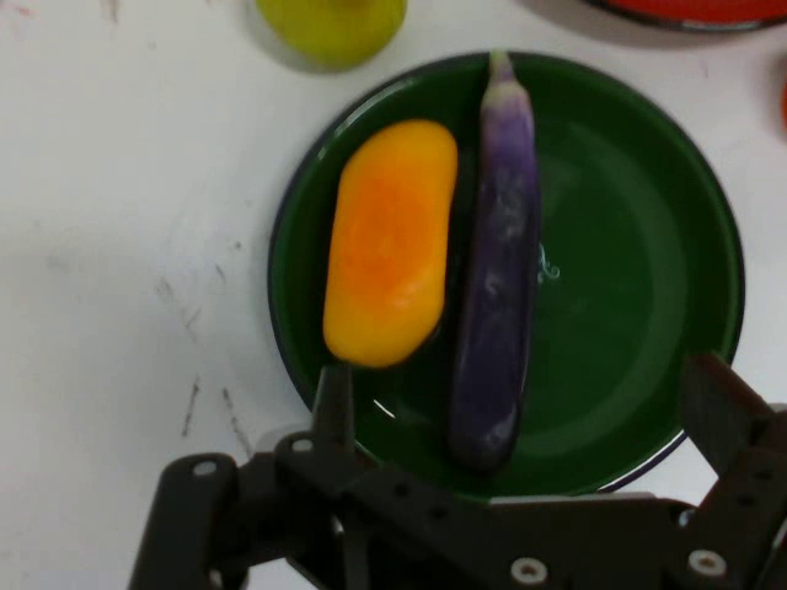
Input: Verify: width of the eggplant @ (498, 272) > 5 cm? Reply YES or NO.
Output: NO
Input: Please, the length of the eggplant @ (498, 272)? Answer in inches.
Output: The longest visible dimension of the eggplant @ (498, 272) is 7.0 in.
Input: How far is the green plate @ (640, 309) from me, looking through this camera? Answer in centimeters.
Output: The distance from the camera to the green plate @ (640, 309) is 36.7 cm.
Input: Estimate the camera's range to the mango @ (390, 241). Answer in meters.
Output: Along the camera's viewing axis, the mango @ (390, 241) is 0.334 m out.
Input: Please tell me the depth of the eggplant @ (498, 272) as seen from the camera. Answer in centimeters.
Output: In this image, the depth of the eggplant @ (498, 272) is roughly 33.5 cm.
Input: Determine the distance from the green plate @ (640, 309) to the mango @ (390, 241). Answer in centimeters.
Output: The Euclidean distance from the green plate @ (640, 309) to the mango @ (390, 241) measures 13.0 cm.
